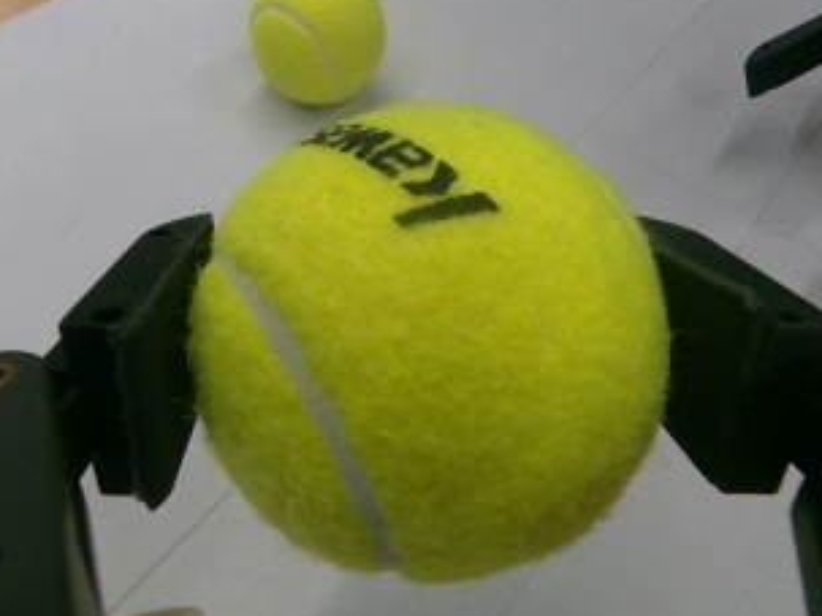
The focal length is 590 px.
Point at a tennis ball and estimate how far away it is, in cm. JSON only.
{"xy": [429, 335], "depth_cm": 6.8}
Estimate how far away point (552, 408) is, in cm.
6.9
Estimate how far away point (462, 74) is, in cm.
32.7
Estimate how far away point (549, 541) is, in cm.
7.5
